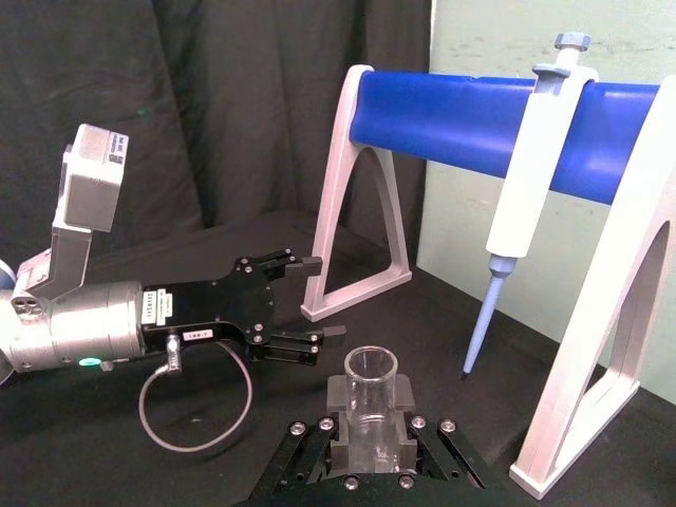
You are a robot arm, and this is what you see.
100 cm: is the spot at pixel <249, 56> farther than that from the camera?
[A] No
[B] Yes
A
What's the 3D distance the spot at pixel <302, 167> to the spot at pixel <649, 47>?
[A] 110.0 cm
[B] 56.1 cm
B
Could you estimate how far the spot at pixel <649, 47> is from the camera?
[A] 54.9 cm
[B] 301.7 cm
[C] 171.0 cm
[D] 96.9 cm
A
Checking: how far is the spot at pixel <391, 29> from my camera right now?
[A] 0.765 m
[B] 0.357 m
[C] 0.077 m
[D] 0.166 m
A
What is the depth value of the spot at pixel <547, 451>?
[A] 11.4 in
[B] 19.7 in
A
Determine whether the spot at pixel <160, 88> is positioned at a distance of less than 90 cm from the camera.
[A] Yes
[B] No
A
